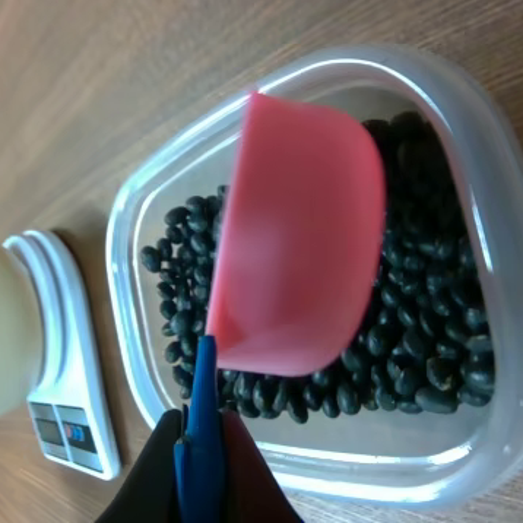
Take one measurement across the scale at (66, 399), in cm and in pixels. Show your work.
Real span: about 21.4 cm
Edge pixels: (33, 231), (81, 470)
Span in the image = sqrt((81 - 33)^2 + (470 - 231)^2) = 244 px
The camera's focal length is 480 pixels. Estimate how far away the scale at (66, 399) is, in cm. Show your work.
Depth = focal length * real span / span in the image = 480 * 21.4 / 244 = 42.1 cm
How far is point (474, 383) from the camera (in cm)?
12.7
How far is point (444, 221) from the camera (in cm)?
14.1
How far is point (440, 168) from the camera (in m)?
0.138
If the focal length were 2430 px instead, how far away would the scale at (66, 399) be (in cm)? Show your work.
Depth = focal length * real span / span in the image = 2430 * 21.4 / 244 = 213.1 cm
